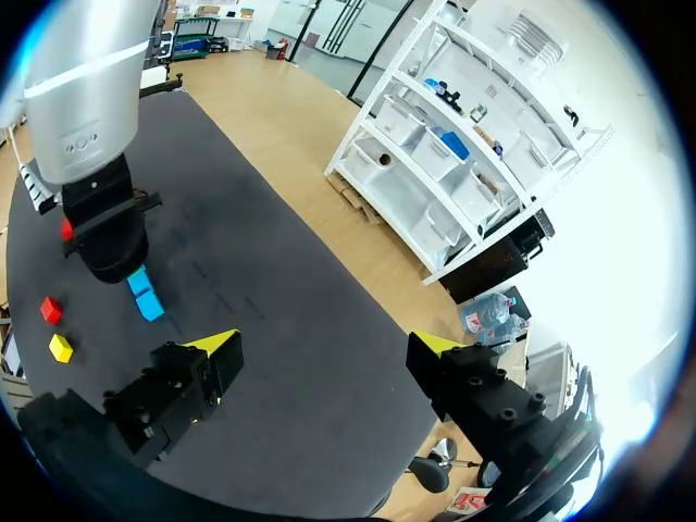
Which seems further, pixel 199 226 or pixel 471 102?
pixel 471 102

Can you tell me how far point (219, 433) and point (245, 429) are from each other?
0.040 metres

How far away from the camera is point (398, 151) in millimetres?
1244

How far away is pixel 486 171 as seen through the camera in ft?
4.150

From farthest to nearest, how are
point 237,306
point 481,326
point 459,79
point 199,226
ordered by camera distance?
1. point 481,326
2. point 459,79
3. point 199,226
4. point 237,306

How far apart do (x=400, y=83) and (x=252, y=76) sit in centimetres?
223.2

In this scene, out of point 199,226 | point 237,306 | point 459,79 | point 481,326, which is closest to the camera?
point 237,306

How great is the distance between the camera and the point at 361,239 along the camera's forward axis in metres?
1.516

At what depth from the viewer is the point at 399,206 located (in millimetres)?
1620

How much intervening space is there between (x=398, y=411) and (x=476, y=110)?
1395mm

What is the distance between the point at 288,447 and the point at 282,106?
2583mm

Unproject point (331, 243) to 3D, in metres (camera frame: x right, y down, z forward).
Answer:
(-0.016, -0.064, 1.404)

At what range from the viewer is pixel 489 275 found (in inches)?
52.79

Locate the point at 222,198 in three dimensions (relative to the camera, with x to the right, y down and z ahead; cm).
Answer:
(-21.4, -10.6, 39.7)

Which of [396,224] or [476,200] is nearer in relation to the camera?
[476,200]

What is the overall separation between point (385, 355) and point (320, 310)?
14.8 cm

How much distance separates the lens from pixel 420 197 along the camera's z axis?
5.826ft

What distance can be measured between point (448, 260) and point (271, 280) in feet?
5.141

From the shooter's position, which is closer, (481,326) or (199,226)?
(199,226)

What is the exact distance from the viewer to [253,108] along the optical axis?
71.75 inches

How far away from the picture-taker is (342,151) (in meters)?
1.498

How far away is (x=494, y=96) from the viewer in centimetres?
96.7

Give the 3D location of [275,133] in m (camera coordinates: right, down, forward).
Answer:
(-0.494, -1.026, 1.726)
